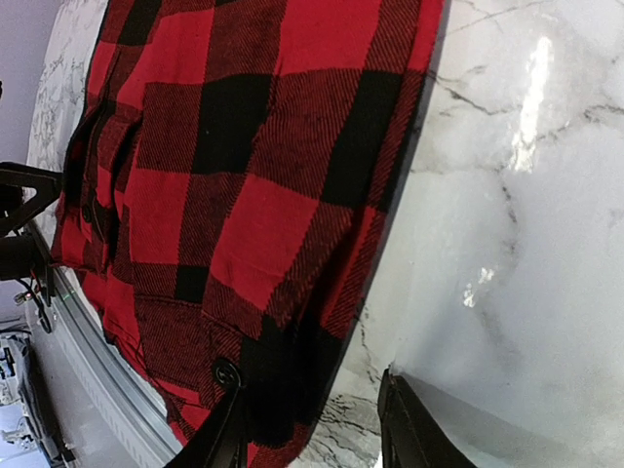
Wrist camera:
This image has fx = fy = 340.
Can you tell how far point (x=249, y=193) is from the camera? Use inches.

4

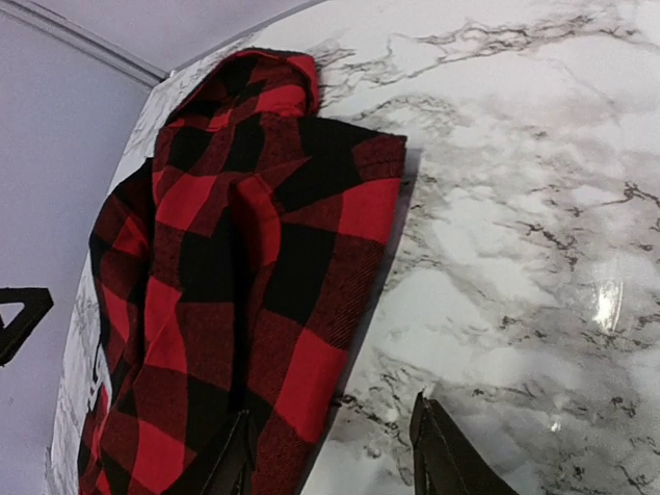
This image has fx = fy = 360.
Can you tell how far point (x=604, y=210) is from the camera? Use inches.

3

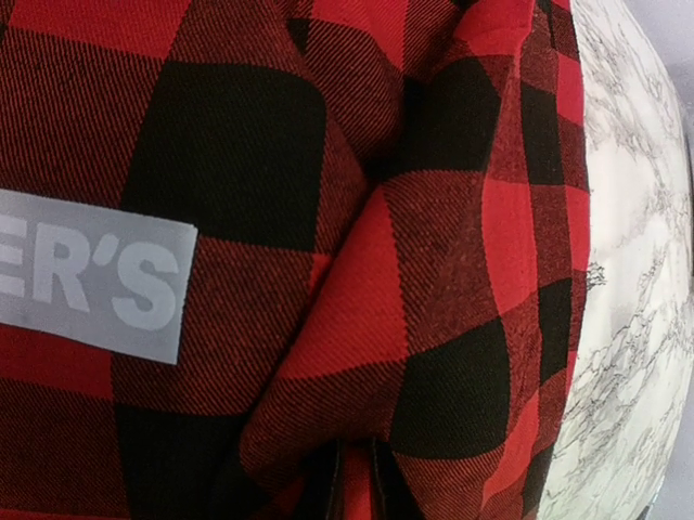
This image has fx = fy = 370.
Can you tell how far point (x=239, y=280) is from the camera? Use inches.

3

